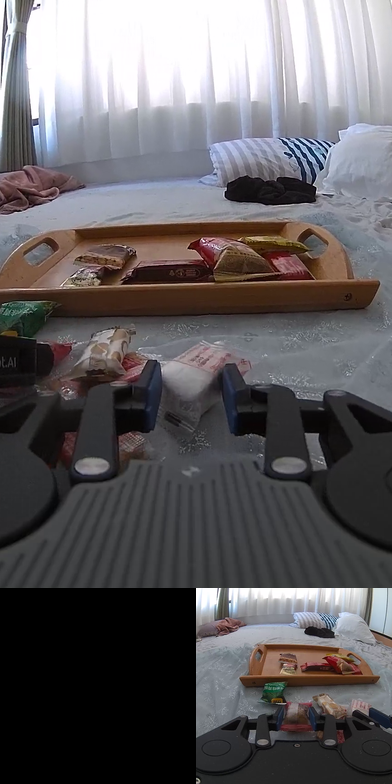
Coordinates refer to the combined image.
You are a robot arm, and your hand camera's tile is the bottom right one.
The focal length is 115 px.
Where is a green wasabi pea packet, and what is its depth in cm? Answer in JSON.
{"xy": [274, 692], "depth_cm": 19.9}
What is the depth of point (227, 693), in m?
0.20
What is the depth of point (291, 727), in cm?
13.4
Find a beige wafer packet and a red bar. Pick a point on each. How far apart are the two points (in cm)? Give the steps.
Beige wafer packet: at (330, 705), depth ≈ 17.4 cm
Red bar: at (316, 666), depth ≈ 29.8 cm
Offset across the image ≈ 7.8 cm
Depth offset = 29.8 − 17.4 = 12.4 cm
Straight-line distance = √(offset across the image² + depth offset²) = √(7.8² + 12.4²) = 14.6 cm
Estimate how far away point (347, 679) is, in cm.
26.3
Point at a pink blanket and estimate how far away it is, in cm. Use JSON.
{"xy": [226, 625], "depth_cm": 89.6}
